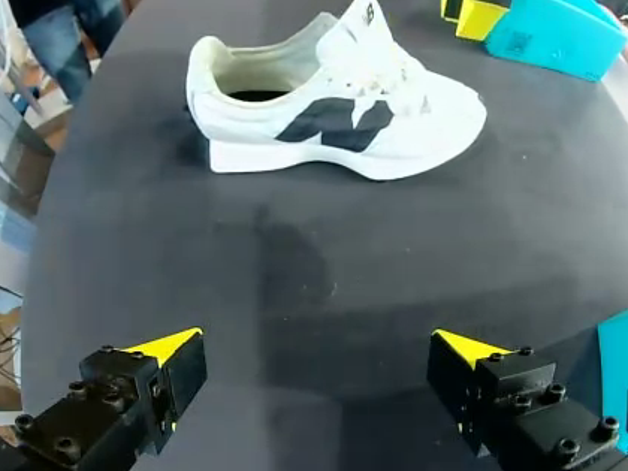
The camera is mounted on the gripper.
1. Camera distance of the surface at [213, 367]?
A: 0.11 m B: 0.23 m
B
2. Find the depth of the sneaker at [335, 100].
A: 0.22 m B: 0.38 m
A
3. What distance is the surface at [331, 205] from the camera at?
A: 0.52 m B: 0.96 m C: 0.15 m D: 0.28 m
D
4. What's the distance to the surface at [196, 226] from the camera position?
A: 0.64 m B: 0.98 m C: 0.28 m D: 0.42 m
C
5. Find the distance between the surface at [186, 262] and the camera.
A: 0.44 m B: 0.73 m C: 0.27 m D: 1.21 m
C
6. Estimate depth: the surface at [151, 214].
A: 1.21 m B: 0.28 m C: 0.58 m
B
